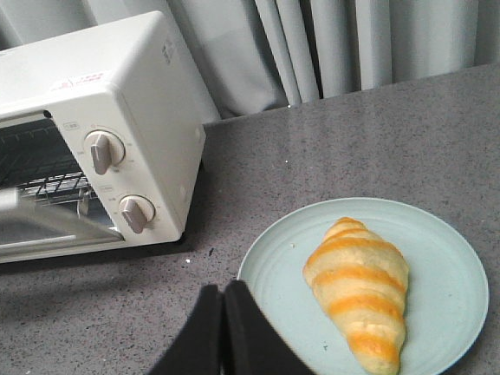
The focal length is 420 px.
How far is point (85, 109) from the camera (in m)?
0.37
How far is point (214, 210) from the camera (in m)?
0.53
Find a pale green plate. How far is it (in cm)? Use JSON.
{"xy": [448, 260], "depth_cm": 36.9}
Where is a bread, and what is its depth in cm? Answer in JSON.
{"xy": [361, 291], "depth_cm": 33.0}
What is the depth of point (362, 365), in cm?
31.6
